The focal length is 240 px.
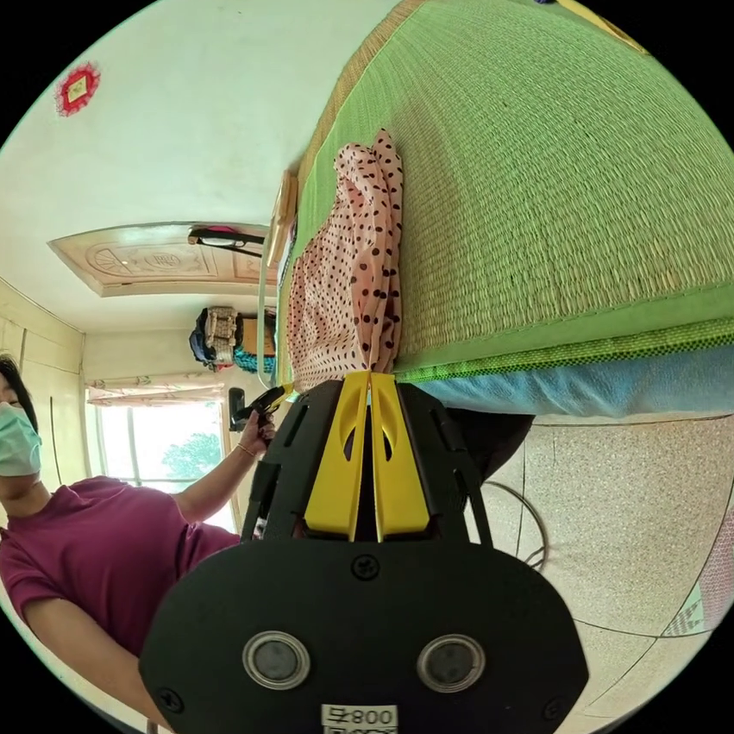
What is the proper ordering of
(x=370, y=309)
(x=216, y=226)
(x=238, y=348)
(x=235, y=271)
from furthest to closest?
(x=238, y=348) → (x=235, y=271) → (x=216, y=226) → (x=370, y=309)

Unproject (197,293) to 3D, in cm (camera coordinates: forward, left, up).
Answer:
(188.5, 159.5, 71.2)

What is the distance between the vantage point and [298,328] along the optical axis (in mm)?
588

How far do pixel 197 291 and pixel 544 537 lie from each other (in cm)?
283.8

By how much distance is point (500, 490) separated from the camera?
67.5 cm

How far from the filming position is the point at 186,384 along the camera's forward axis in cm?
251.4

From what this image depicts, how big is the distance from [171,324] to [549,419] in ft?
11.675

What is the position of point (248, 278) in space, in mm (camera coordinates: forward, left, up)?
(2009, 1094, 838)

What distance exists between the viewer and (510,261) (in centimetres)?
13.2

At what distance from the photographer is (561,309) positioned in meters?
0.102

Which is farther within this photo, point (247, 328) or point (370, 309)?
point (247, 328)

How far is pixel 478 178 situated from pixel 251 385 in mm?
3275

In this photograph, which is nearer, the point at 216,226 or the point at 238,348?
the point at 216,226

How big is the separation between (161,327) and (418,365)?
3.528 m

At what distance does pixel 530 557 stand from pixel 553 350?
0.855 metres

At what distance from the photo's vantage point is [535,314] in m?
0.117

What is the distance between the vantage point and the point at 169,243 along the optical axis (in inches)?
47.39

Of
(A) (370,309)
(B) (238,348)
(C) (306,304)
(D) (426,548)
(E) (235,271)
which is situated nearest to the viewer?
(D) (426,548)

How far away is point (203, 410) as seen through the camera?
277.1 cm

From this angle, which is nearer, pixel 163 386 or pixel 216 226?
pixel 216 226

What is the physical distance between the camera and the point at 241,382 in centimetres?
290.0

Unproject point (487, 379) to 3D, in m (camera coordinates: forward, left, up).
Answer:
(0.158, -0.086, -0.008)

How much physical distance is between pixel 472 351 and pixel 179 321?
10.699ft
